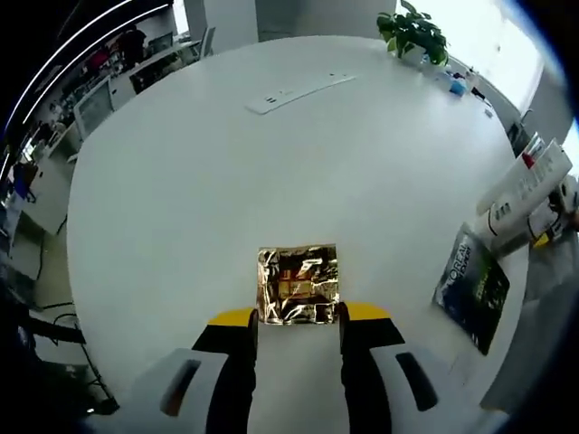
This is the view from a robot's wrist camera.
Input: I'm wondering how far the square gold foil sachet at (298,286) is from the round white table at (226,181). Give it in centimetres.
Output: 14.3 centimetres
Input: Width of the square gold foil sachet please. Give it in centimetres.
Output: 5.8 centimetres
